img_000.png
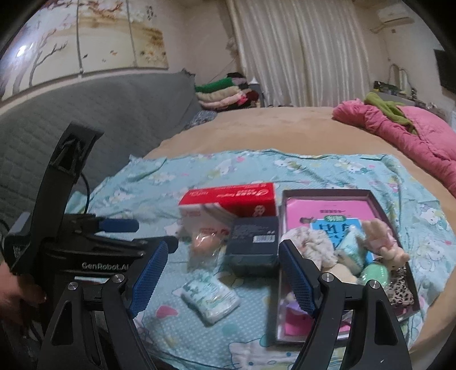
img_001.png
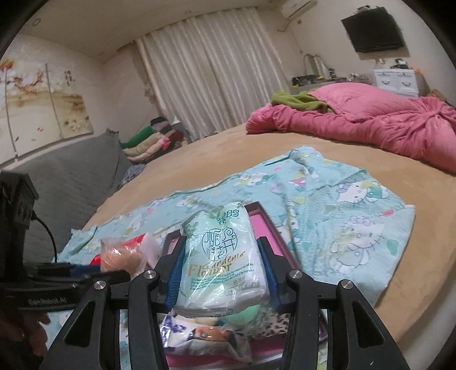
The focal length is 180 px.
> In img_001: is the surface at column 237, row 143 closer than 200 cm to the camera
Yes
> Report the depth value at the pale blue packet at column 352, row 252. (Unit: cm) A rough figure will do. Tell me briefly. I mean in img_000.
19 cm from the camera.
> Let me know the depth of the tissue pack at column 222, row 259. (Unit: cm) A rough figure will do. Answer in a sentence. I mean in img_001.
Its depth is about 9 cm.
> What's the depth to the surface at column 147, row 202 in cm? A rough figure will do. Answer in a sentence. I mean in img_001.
That's 72 cm.
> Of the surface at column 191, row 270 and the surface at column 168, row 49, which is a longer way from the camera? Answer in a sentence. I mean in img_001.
It would be the surface at column 168, row 49.
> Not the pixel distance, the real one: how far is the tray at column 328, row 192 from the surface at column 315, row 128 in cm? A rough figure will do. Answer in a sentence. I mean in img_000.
The distance is about 65 cm.
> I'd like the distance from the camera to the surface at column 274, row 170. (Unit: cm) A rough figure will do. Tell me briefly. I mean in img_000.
Around 53 cm.
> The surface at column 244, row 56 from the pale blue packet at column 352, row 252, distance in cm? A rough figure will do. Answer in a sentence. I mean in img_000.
It's about 290 cm.
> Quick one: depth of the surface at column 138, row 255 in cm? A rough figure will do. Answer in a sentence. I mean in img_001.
It's 17 cm away.
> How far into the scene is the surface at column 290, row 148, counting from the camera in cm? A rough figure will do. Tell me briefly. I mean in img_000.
Around 65 cm.
